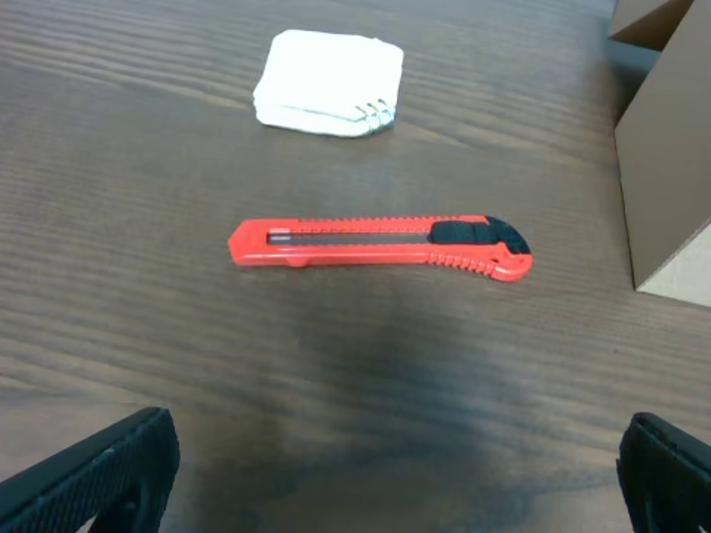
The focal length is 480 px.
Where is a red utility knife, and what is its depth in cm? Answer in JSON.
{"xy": [473, 243], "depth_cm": 24.0}
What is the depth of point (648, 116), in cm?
28.4
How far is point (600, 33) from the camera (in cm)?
40.0
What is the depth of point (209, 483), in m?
0.17
